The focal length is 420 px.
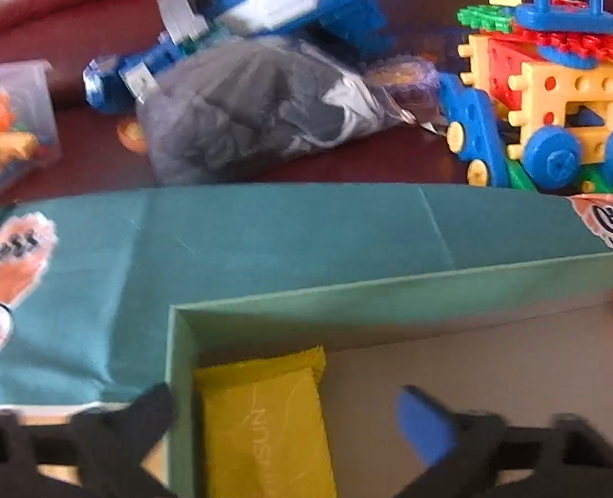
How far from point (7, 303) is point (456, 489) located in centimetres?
32.3

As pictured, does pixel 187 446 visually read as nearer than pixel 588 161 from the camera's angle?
Yes

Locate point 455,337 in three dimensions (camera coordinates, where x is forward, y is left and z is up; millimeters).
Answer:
(243, -93, -53)

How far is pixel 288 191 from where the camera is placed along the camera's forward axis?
1.103 ft

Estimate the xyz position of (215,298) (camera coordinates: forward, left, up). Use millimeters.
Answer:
(263, 58, -31)

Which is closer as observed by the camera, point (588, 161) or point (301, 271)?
point (301, 271)

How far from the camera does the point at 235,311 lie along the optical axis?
0.652 ft

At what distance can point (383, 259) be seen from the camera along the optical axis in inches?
11.30

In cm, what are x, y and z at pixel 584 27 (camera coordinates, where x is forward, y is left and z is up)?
(30.3, -27.7, 22.8)

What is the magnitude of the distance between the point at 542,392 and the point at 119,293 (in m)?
0.283

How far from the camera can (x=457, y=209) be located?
32.5cm

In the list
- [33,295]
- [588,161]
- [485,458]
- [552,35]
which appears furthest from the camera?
[588,161]

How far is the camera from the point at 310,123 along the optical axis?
43.9 cm

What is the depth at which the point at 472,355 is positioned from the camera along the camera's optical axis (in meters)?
0.234

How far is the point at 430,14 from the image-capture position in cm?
68.6

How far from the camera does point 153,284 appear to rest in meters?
0.269

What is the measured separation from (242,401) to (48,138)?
0.500 m

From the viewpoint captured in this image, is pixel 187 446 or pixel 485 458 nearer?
pixel 485 458

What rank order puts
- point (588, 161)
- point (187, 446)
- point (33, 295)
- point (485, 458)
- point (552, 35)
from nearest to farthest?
1. point (485, 458)
2. point (187, 446)
3. point (33, 295)
4. point (552, 35)
5. point (588, 161)

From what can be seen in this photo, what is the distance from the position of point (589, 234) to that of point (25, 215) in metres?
0.518

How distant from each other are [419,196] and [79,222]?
285 millimetres

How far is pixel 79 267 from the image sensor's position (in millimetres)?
282

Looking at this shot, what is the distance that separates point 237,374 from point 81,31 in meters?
0.765
